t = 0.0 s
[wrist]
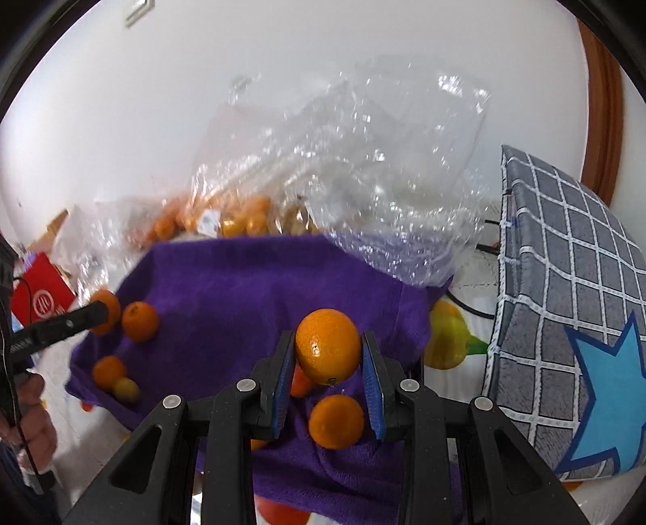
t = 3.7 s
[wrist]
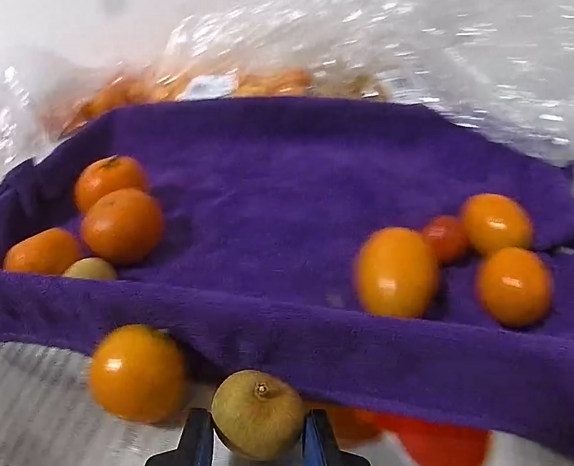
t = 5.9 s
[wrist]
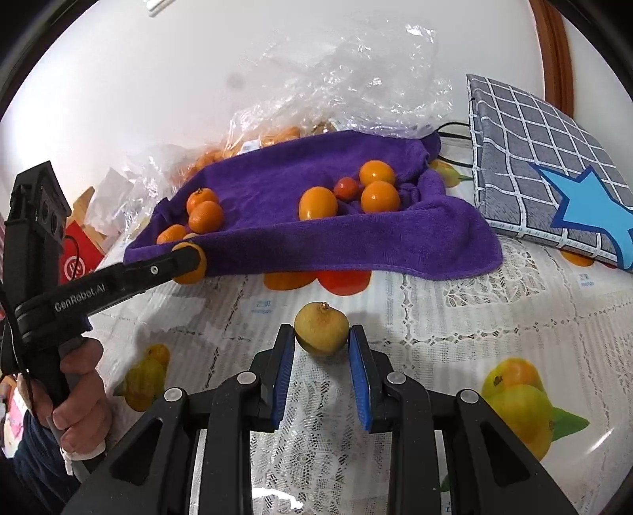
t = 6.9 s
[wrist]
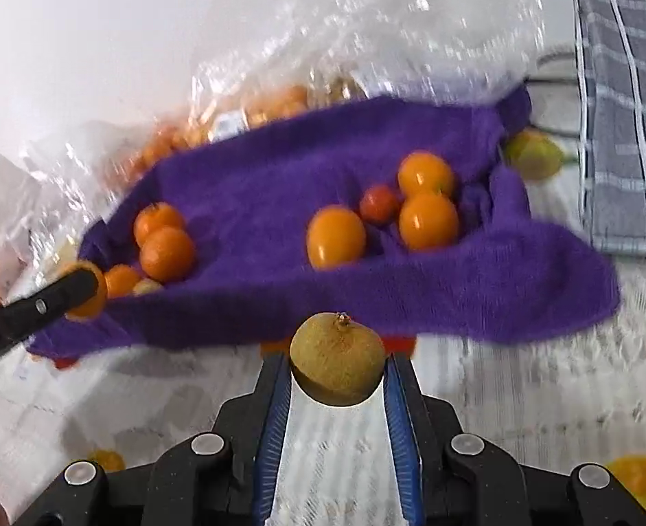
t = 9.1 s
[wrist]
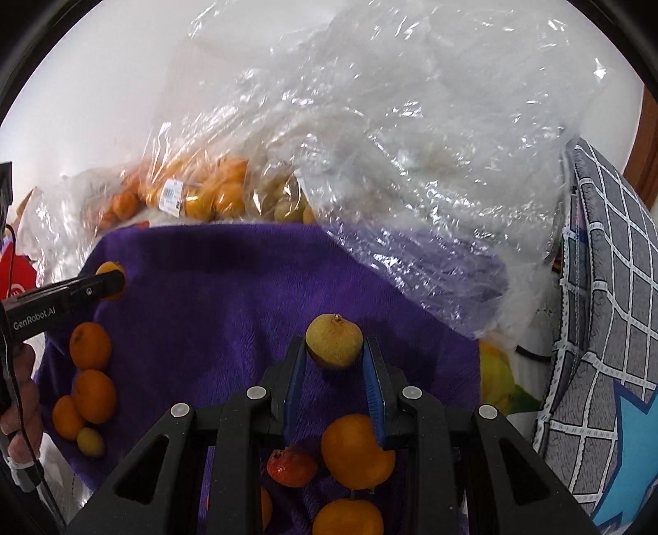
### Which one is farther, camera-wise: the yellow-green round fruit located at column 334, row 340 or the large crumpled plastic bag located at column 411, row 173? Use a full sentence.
When the yellow-green round fruit located at column 334, row 340 and the large crumpled plastic bag located at column 411, row 173 are compared by camera distance, the farther is the large crumpled plastic bag.

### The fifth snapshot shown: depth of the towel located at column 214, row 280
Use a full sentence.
The distance from the camera to the towel located at column 214, row 280 is 6.8 in.

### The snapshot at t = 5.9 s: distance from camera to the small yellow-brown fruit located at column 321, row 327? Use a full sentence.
The small yellow-brown fruit located at column 321, row 327 is at a depth of 4.4 in.

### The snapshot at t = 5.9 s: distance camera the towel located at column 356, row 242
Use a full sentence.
The camera sees the towel located at column 356, row 242 at a depth of 6.1 in.

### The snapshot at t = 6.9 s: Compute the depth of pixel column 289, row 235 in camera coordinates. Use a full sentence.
Measured from the camera, pixel column 289, row 235 is 11.0 in away.

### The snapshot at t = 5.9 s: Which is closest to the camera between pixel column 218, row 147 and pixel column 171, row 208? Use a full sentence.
Between pixel column 218, row 147 and pixel column 171, row 208, the one closer to the camera is pixel column 171, row 208.

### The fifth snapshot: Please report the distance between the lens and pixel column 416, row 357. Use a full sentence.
Seen from the camera, pixel column 416, row 357 lies at a depth of 4.8 in.

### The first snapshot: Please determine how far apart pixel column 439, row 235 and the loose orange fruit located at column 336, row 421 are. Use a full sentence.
The direct distance between pixel column 439, row 235 and the loose orange fruit located at column 336, row 421 works out to 6.0 in.

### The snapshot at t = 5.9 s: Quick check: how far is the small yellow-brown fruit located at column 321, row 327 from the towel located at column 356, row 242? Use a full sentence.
The small yellow-brown fruit located at column 321, row 327 and the towel located at column 356, row 242 are 2.6 in apart.

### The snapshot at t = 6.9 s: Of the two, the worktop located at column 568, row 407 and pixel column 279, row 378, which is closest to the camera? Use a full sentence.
Of pixel column 279, row 378 and the worktop located at column 568, row 407, the one nearer the lens is pixel column 279, row 378.

